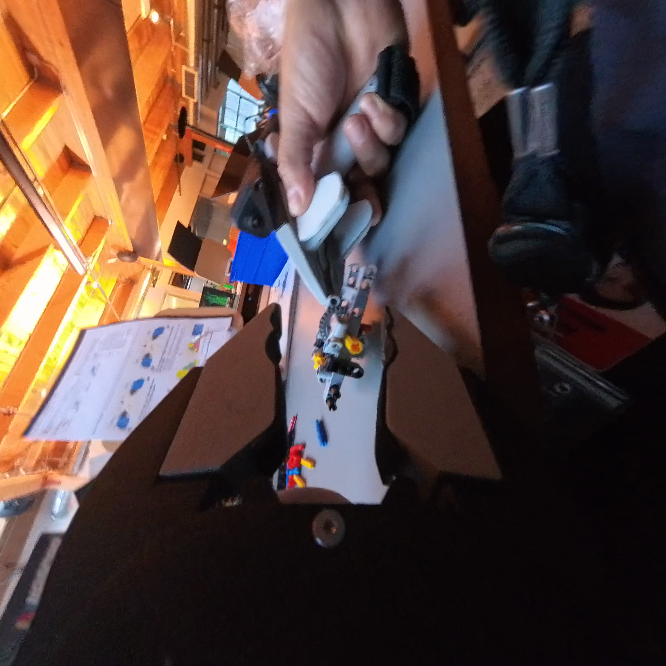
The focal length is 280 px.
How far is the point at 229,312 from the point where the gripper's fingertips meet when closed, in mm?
585

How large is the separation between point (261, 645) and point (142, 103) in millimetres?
7186

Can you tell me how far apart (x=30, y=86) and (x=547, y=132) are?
579.6 cm

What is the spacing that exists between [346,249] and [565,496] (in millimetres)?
182

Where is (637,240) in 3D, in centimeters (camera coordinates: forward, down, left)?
(9.7, -3.2, -10.5)

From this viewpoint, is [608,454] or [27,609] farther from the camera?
[27,609]

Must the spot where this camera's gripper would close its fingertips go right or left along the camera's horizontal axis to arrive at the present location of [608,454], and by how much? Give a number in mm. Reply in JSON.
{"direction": "right", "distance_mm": 96}

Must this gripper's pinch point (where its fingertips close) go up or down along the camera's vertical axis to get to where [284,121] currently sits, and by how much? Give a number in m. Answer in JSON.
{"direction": "up", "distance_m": 0.126}

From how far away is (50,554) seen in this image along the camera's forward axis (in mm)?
405

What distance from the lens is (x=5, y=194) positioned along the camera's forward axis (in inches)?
132.22

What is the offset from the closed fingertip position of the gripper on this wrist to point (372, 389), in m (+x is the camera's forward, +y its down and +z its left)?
(0.018, 0.050, -0.024)

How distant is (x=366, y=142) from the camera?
0.605ft

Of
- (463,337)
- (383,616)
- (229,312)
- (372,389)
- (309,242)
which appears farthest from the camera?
(229,312)

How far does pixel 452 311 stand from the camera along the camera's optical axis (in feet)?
0.41

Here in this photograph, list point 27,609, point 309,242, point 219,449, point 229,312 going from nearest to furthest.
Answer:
point 219,449, point 309,242, point 27,609, point 229,312

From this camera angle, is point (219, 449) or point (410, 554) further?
point (219, 449)

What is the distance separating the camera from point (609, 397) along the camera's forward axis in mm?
105

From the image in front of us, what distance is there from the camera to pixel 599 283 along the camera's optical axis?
105 mm

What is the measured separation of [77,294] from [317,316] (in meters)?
6.20

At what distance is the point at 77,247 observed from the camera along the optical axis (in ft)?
14.10

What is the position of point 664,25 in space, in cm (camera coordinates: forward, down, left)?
(7.8, -8.6, -9.3)

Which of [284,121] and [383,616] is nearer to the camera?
[383,616]

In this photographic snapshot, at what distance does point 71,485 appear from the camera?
4884 millimetres

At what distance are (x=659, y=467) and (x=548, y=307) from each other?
6.2 cm

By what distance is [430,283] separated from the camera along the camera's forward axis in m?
0.14

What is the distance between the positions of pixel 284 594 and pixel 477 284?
0.12 metres

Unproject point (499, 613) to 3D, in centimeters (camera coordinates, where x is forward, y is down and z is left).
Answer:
(4.1, 4.1, -2.4)
